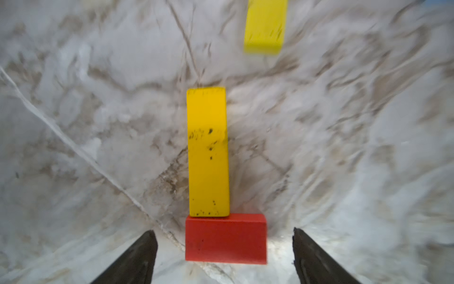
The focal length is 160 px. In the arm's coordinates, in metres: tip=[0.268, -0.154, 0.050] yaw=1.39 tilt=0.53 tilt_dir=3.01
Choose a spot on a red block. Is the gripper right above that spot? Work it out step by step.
Red block: at (229, 239)
Spot straight below the gripper: (225, 222)
Error right in the image: about 0.003 m
Error up in the image: about -0.011 m
Image right, in the arm's axes = (cos(yaw), sin(yaw)) = (cos(1.39), sin(1.39)) = (0.180, 0.984)
Image up, in the arm's axes = (-sin(yaw), cos(yaw)) = (-0.984, 0.180)
Move = error right * image right + error up * image up = 0.003 * (0.180, 0.984) + (-0.011) * (-0.984, 0.180) = (0.011, 0.001) m
New position = tip + move = (0.268, -0.154) + (0.011, 0.001) = (0.279, -0.153) m
Length of the move = sqrt(0.011^2 + 0.001^2) = 0.011 m
Lined up (within 0.02 m)? 0.011 < 0.02, so yes
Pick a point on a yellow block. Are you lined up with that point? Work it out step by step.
Yellow block: at (207, 110)
Spot straight below the gripper: (225, 222)
Error right in the image: about -0.013 m
Error up in the image: about 0.079 m
Image right, in the arm's axes = (cos(yaw), sin(yaw)) = (cos(1.39), sin(1.39)) = (0.180, 0.984)
Image up, in the arm's axes = (-sin(yaw), cos(yaw)) = (-0.984, 0.180)
Move = error right * image right + error up * image up = -0.013 * (0.180, 0.984) + 0.079 * (-0.984, 0.180) = (-0.080, 0.001) m
New position = tip + move = (0.268, -0.154) + (-0.080, 0.001) = (0.188, -0.153) m
Length of the move = sqrt((-0.080)^2 + 0.001^2) = 0.080 m
Lined up (within 0.02 m)? 0.080 >= 0.02, so no
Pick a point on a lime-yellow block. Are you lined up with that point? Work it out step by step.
Lime-yellow block: at (267, 12)
Spot straight below the gripper: (225, 222)
Error right in the image: about 0.033 m
Error up in the image: about 0.150 m
Image right, in the arm's axes = (cos(yaw), sin(yaw)) = (cos(1.39), sin(1.39)) = (0.180, 0.984)
Image up, in the arm's axes = (-sin(yaw), cos(yaw)) = (-0.984, 0.180)
Move = error right * image right + error up * image up = 0.033 * (0.180, 0.984) + 0.150 * (-0.984, 0.180) = (-0.142, 0.059) m
New position = tip + move = (0.268, -0.154) + (-0.142, 0.059) = (0.126, -0.095) m
Length of the move = sqrt((-0.142)^2 + 0.059^2) = 0.154 m
Lined up (within 0.02 m)? 0.154 >= 0.02, so no
